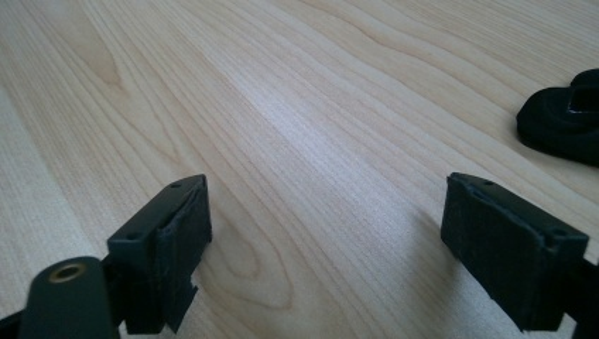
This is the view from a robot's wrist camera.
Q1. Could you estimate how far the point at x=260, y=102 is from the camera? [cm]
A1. 13.0 centimetres

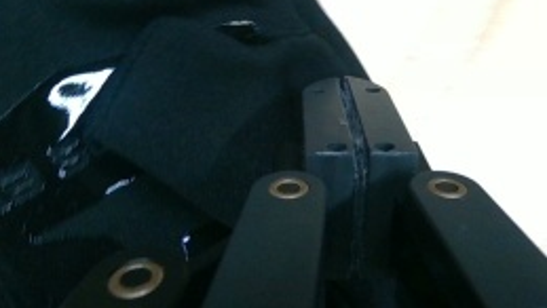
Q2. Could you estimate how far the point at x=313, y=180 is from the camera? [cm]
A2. 7.9 centimetres

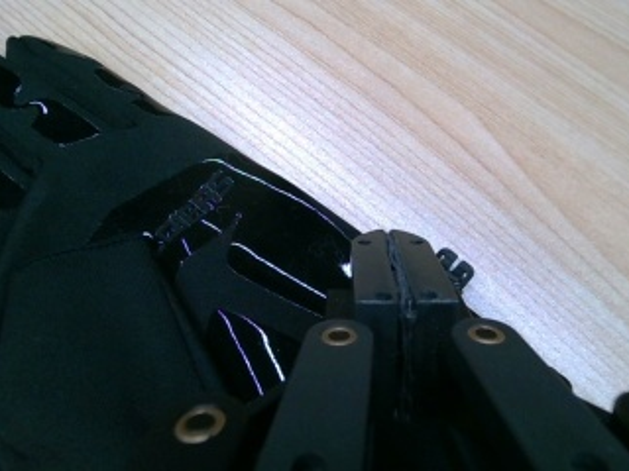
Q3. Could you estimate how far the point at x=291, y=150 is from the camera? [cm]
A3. 13.8 centimetres

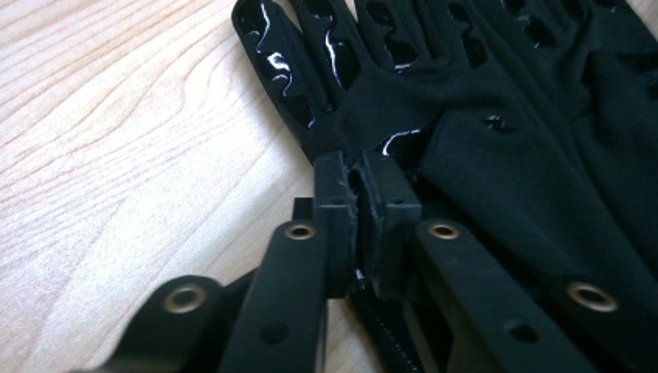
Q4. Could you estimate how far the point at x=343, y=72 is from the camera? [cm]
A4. 12.6 centimetres

